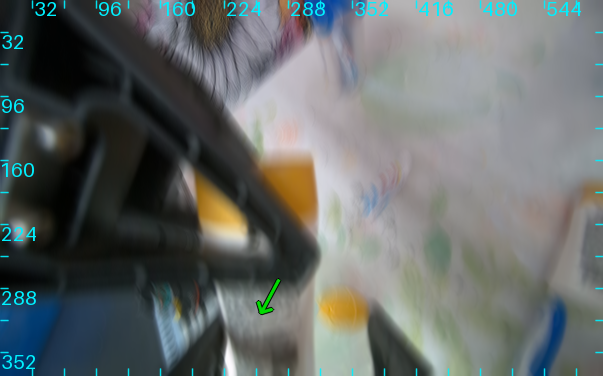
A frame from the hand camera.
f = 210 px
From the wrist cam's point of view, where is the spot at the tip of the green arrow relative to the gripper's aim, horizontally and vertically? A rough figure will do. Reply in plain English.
That's 0 in to the left and 1 in up.
